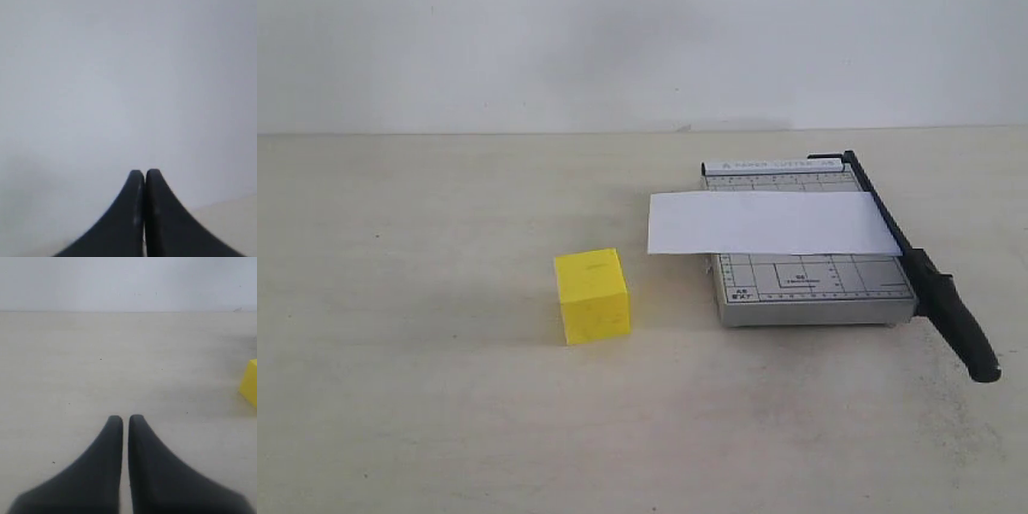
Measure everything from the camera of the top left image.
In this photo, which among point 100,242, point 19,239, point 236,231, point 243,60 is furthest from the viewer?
point 19,239

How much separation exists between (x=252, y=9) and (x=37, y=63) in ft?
1.618

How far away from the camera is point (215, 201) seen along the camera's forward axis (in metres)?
0.690

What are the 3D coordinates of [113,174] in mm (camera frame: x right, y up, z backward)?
(-38, -114, -679)

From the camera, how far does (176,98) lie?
63.3 cm

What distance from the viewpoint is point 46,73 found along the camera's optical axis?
621 mm

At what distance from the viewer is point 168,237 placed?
69 mm

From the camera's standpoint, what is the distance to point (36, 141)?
662 millimetres

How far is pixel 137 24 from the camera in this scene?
59.0cm

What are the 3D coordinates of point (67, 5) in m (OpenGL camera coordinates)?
(-0.129, 0.262, -0.579)

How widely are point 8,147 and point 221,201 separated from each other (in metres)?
0.538

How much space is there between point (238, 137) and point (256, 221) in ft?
0.629

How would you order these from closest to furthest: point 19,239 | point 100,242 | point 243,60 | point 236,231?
point 100,242, point 236,231, point 243,60, point 19,239

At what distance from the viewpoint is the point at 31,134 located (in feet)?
2.161

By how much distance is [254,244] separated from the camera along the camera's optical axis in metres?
0.498

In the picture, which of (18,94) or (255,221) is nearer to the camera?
(255,221)

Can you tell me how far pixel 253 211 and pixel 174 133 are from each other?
0.246 metres

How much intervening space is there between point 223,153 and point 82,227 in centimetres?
39.9

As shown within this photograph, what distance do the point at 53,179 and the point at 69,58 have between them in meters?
0.295

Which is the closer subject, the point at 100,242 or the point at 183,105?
the point at 100,242

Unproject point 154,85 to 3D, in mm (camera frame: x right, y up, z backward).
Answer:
(60, 101, -625)

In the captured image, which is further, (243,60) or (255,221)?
(243,60)

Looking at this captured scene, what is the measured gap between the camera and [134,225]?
77 mm
